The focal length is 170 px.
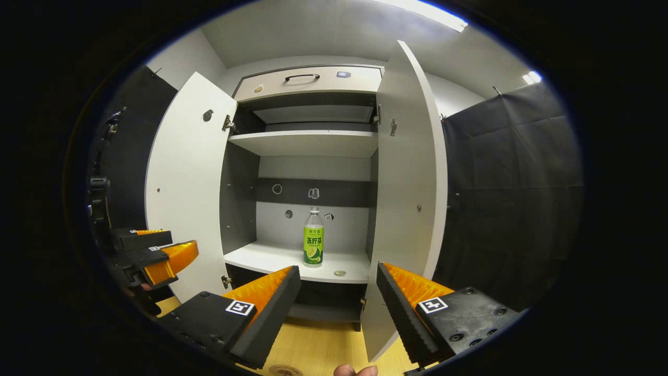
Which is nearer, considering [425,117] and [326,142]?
[425,117]

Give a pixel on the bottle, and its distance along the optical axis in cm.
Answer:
(312, 240), 47.4 cm

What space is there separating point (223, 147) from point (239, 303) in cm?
48.1

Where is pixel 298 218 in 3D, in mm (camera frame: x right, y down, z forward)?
(-160, 127, 702)

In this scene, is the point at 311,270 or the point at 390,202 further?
the point at 311,270

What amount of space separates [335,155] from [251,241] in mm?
554

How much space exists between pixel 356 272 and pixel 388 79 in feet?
1.939

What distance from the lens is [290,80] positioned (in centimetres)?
40.7

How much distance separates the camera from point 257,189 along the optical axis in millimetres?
694

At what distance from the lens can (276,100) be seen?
443 mm

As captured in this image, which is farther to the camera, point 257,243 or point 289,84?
point 257,243

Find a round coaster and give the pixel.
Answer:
[285,371]

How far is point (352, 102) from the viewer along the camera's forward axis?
0.476 meters

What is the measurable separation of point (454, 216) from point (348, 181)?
74.1cm

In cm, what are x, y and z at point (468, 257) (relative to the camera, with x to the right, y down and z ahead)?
(76.8, 42.9, 66.8)

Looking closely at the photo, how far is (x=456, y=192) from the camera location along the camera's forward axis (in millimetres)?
861

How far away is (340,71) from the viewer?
0.411m

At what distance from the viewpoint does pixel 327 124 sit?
0.689 meters

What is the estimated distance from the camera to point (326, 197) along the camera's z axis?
70.3cm
